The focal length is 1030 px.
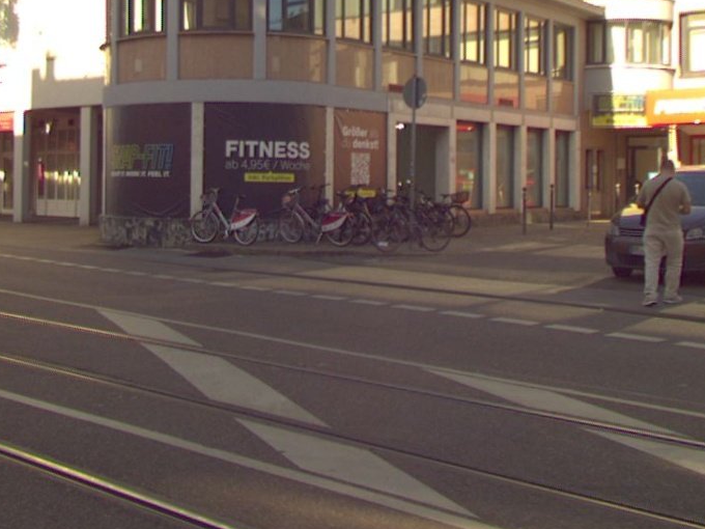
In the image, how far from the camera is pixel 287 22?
21074 millimetres

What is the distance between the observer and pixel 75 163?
3444 cm

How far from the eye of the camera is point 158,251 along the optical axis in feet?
69.1

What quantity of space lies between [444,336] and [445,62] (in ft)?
51.5

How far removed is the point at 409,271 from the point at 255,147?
186 inches

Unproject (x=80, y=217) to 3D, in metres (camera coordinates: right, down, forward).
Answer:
(-9.29, -1.53, 34.54)

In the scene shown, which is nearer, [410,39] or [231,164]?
[231,164]

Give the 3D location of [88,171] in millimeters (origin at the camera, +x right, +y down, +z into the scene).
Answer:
(-7756, -2622, 29623)

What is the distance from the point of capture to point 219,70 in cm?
2064

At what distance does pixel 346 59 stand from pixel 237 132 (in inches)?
126

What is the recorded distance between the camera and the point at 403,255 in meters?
19.9

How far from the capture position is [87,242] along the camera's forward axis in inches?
1000

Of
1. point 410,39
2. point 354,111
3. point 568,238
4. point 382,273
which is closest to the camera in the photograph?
point 382,273

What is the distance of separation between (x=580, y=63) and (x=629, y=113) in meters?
2.06

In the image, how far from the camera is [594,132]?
3202 centimetres

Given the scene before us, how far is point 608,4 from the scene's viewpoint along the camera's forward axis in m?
31.9

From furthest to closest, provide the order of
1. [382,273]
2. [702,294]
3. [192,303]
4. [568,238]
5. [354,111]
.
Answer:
1. [568,238]
2. [354,111]
3. [382,273]
4. [702,294]
5. [192,303]

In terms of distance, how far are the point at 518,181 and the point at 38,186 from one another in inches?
675

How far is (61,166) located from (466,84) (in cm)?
1594

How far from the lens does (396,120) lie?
78.2 ft

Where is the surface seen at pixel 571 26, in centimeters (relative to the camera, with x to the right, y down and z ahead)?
(646, -690, 3122)

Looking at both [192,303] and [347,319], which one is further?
[192,303]
